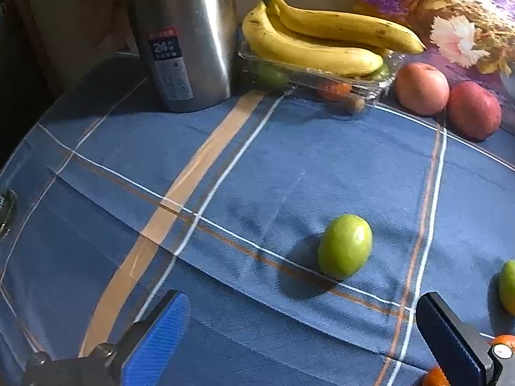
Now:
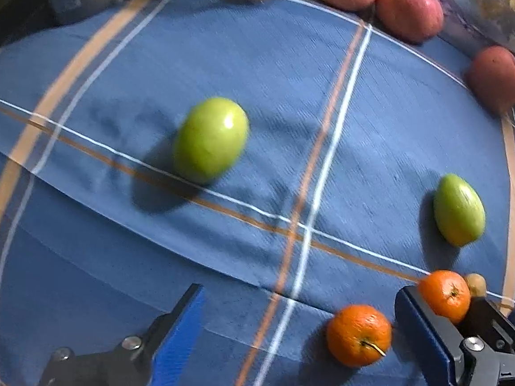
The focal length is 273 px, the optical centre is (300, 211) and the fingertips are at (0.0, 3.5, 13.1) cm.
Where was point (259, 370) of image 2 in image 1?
out of view
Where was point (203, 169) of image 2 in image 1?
[344, 271]
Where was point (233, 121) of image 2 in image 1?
[364, 235]
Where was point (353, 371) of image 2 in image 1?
out of view
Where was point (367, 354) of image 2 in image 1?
out of view
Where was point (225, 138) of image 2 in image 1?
[360, 248]
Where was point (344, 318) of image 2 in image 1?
[436, 372]
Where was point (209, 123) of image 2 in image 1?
[350, 237]
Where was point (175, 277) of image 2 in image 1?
[315, 346]
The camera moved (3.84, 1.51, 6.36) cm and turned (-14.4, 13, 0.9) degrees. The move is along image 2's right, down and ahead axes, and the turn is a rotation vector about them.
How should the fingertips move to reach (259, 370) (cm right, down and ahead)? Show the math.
In image 1: out of view, so can't triangulate
Depth ≈ 13.6 cm
Right of the camera ≈ -2.3 cm
Down from the camera ≈ 9.1 cm
From the fingertips = (right, down, depth) − fingertips = (-2.3, 9.1, 13.6) − (0.0, 3.5, 13.1) = (-2.3, 5.6, 0.5) cm
Would the fingertips close on that exact spot? no
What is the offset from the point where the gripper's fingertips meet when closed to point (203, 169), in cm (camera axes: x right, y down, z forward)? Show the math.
In image 1: (344, 271)
Lens distortion: too large to triangulate
Depth ≈ 13.4 cm
Right of the camera ≈ -5.0 cm
Down from the camera ≈ -2.2 cm
From the fingertips = (right, down, depth) − fingertips = (-5.0, -2.2, 13.4) − (0.0, 3.5, 13.1) = (-5.0, -5.7, 0.3) cm
Would the fingertips close on that exact spot? no
